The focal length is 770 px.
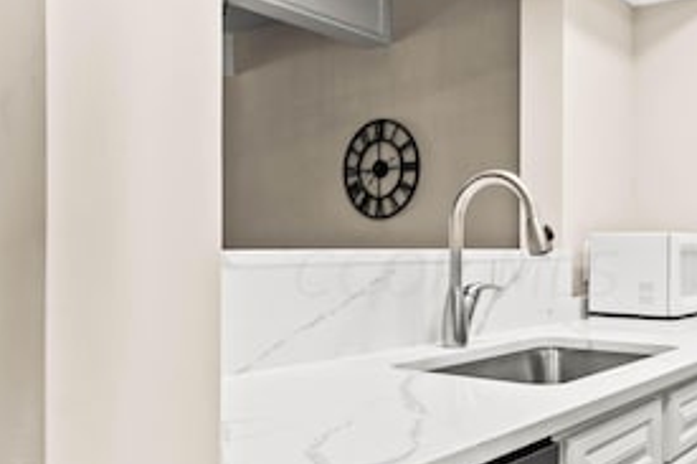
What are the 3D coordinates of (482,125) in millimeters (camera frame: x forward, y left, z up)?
(3225, -577, 446)

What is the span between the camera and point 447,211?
3316 millimetres

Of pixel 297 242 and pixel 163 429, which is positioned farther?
pixel 297 242

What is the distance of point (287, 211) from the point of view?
4119 mm

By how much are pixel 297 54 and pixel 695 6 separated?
207cm

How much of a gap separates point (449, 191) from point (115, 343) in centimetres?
280

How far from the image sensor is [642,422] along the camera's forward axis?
135cm

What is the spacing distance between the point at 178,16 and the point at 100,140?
4.7 inches

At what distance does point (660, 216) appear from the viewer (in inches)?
113

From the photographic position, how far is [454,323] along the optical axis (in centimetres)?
195

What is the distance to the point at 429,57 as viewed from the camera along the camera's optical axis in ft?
11.4

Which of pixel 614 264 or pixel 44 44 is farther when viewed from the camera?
pixel 614 264

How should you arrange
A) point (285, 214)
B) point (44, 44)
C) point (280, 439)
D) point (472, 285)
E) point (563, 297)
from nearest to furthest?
1. point (44, 44)
2. point (280, 439)
3. point (472, 285)
4. point (563, 297)
5. point (285, 214)

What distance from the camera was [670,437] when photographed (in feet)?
4.81

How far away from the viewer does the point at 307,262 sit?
69.0 inches

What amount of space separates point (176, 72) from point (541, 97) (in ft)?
7.18

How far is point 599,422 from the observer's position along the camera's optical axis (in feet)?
4.00

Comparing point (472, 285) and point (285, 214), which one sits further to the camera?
point (285, 214)

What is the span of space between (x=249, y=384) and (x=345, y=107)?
2503 millimetres

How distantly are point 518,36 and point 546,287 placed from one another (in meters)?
1.18

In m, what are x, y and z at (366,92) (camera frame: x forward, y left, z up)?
(3.75, -0.10, 0.66)

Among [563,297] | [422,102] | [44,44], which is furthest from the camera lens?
[422,102]

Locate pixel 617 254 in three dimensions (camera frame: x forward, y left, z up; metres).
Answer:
(2.47, -0.90, -0.08)
